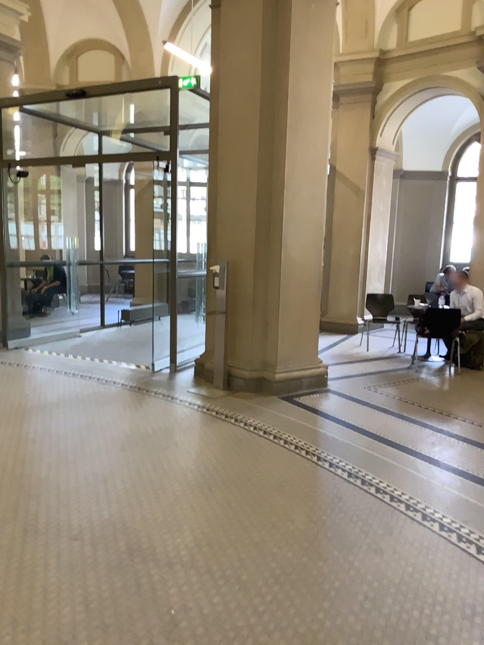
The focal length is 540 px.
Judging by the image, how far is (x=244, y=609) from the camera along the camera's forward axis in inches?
88.5

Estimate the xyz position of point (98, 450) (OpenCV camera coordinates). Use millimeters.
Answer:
(-1045, 942, 3869)

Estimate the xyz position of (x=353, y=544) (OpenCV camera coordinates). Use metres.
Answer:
(0.56, 1.15, 2.75)

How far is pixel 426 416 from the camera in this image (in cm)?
490

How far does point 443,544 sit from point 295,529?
0.77 metres

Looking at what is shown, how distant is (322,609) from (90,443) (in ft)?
7.56

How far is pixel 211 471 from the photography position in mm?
3592

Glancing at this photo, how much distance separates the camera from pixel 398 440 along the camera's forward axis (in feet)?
14.0

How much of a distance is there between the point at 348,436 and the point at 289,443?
1.77ft

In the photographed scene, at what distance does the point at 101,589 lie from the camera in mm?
2355

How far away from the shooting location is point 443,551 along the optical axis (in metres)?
2.72

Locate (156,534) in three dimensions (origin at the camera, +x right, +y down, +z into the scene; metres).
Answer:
(-0.45, 1.12, 2.80)

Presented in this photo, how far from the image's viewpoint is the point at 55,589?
234 cm

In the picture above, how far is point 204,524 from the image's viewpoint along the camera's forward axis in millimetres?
2906

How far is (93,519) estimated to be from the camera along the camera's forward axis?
293 cm
